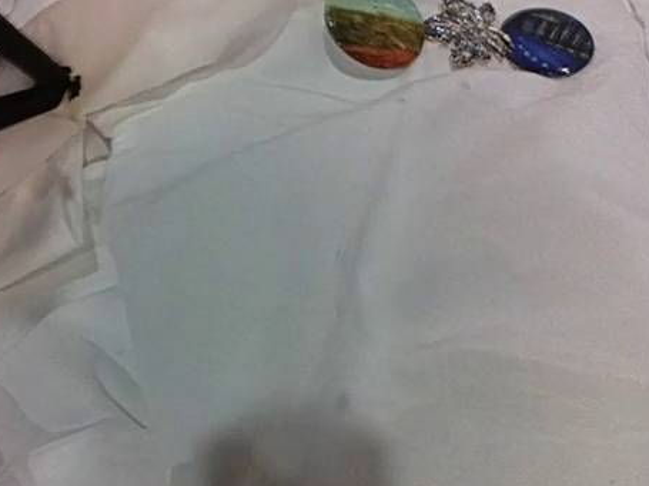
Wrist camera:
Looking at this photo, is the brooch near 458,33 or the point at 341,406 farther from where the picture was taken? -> brooch near 458,33
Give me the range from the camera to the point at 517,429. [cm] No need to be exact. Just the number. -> 15
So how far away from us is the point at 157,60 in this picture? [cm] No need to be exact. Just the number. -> 18
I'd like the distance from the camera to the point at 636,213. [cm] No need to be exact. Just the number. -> 18
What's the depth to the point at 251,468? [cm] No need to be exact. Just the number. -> 14
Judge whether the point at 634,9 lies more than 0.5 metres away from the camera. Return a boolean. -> false
